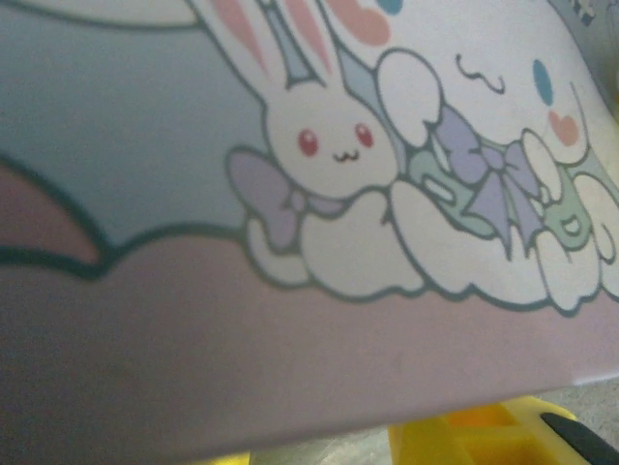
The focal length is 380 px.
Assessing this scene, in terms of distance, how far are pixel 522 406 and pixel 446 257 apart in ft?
0.10

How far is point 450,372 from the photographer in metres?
0.06

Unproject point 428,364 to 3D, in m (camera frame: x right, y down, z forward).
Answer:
(0.016, 0.019, 0.054)

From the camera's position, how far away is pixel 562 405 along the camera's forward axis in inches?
6.87

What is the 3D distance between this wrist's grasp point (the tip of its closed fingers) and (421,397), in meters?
0.04

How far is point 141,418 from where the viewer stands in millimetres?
39

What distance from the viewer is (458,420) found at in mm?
65

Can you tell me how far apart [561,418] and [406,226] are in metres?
0.04

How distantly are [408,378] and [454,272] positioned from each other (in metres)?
0.02

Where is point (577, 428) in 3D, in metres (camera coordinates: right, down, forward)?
(0.041, 0.030, 0.059)

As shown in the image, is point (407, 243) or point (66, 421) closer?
point (66, 421)

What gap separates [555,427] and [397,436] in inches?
1.11

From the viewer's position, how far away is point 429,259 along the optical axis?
59 mm

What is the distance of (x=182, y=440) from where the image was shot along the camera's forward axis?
4.0 centimetres

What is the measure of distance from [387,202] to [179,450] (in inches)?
1.62

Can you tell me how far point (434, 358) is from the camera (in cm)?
5.5

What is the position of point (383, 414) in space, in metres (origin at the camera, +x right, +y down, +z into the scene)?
(0.009, 0.024, 0.051)

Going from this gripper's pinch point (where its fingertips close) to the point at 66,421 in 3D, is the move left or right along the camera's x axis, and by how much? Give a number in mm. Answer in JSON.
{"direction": "left", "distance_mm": 25}

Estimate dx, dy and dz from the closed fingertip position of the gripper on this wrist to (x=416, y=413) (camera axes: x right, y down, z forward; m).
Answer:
(0.013, -0.010, -0.041)

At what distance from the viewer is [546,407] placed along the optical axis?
0.212 ft

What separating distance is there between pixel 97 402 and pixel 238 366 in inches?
0.56

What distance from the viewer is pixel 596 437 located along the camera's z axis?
0.187 ft

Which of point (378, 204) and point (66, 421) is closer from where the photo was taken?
point (66, 421)
